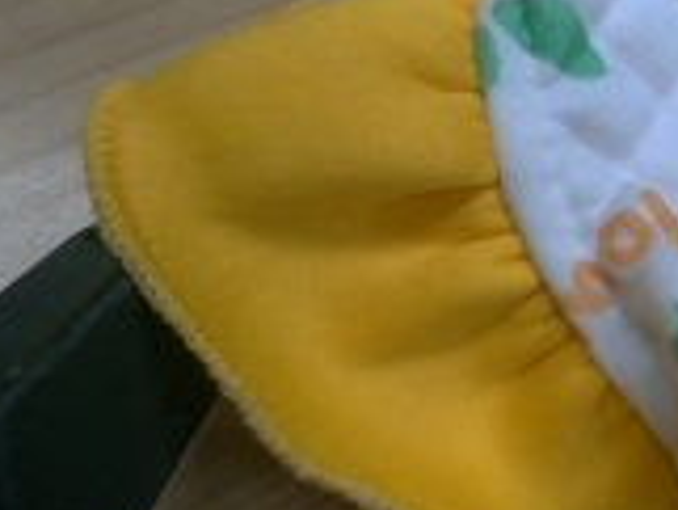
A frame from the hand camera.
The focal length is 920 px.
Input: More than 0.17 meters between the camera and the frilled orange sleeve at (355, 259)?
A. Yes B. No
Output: B. No
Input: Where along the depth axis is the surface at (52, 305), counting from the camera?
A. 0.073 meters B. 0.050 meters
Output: A. 0.073 meters
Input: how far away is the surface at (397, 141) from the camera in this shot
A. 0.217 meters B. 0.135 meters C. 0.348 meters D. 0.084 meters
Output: D. 0.084 meters
